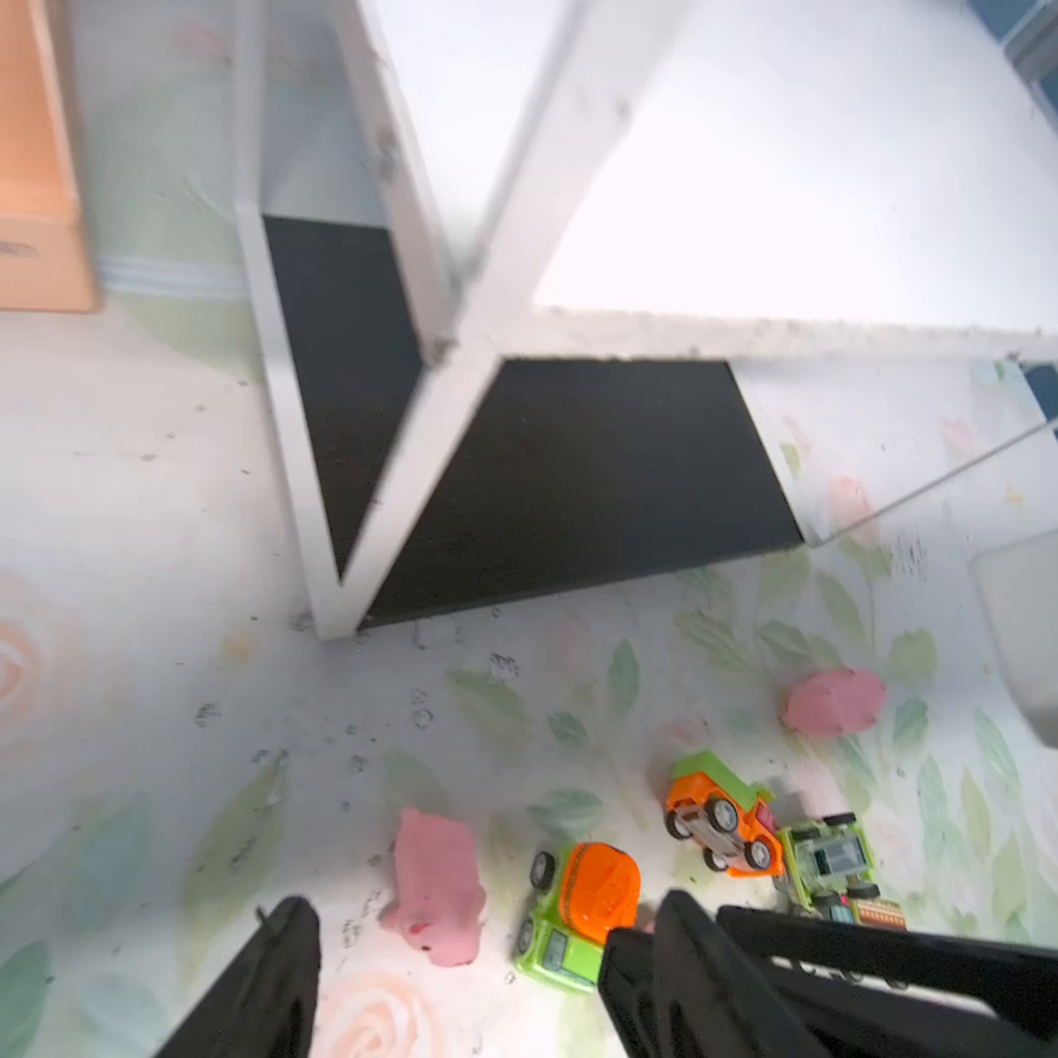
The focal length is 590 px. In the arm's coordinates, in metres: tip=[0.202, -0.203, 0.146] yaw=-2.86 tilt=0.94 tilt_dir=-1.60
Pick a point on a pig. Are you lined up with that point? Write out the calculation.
Pig: pixel (430, 916)
Going straight down, the gripper lands at: (335, 868)
Error right in the picture ≈ 0.026 m
Error up in the picture ≈ -0.013 m
Picture right, in the arm's axes = (cos(yaw), sin(yaw)) = (cos(-2.86), sin(-2.86)) = (-0.961, -0.278)
Picture up, in the arm's axes = (-sin(yaw), cos(yaw)) = (0.278, -0.961)
Move = error right × picture right + error up × picture up = 0.026 × (-0.961, -0.278) + (-0.013) × (0.278, -0.961) = (-0.029, 0.005) m
Target = tip + move = (0.202, -0.203) + (-0.029, 0.005) = (0.173, -0.198) m
Distance to move = √((-0.029)² + 0.005²) = 0.029 m
Lined up (within 0.02 m)? 0.029 ≥ 0.02, so no
